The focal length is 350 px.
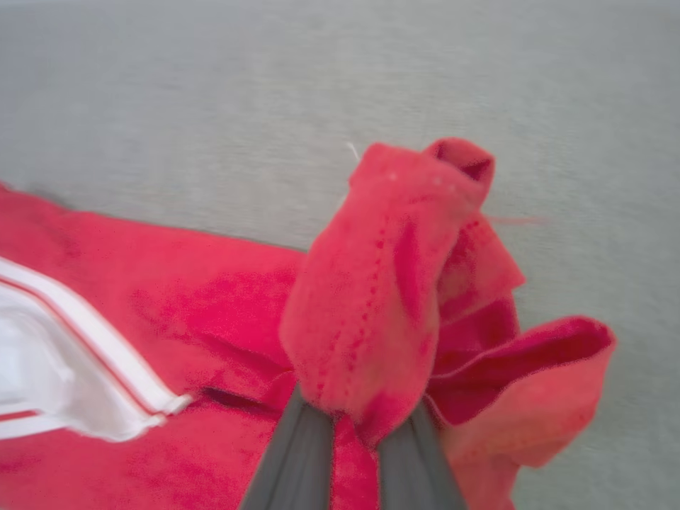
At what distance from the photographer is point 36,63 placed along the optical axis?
0.983ft

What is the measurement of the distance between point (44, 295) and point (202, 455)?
111 mm

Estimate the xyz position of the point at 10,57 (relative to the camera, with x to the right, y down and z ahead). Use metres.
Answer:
(-0.301, -0.180, 0.311)

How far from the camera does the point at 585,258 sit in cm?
18.9

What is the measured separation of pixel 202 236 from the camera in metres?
0.194

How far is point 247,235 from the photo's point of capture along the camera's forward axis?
0.209 metres

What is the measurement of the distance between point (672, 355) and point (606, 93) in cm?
17.4

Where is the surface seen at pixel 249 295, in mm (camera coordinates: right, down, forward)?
(-44, 20, 174)

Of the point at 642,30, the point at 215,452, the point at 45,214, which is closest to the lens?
the point at 215,452

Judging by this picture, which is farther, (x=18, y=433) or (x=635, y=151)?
(x=635, y=151)

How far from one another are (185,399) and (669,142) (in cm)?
31.7

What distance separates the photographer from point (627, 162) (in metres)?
0.207

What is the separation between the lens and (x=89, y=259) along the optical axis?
18.9 centimetres

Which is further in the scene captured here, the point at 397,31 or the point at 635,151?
the point at 397,31

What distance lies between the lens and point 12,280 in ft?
0.572

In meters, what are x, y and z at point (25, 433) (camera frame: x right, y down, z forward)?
(-0.146, 0.083, 0.160)

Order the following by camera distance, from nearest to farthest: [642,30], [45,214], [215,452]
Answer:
[215,452] < [45,214] < [642,30]

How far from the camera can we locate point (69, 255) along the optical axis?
0.190 meters

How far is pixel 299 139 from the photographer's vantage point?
0.230 meters

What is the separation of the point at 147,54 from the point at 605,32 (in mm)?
361

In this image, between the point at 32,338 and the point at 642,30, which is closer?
the point at 32,338

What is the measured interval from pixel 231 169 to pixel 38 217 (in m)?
0.110

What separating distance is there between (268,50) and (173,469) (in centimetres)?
27.8
